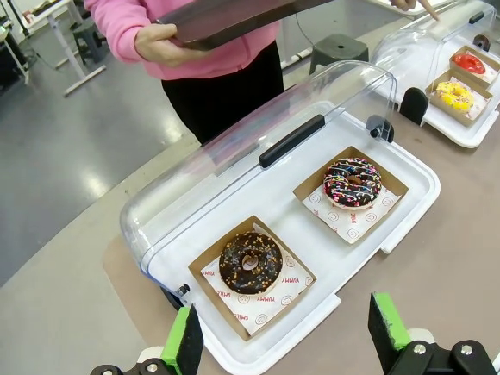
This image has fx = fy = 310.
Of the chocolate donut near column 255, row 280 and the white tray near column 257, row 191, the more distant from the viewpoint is the white tray.
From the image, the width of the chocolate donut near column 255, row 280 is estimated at 8.9 cm.
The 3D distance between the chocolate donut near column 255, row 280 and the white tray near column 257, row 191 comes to 16.7 cm.
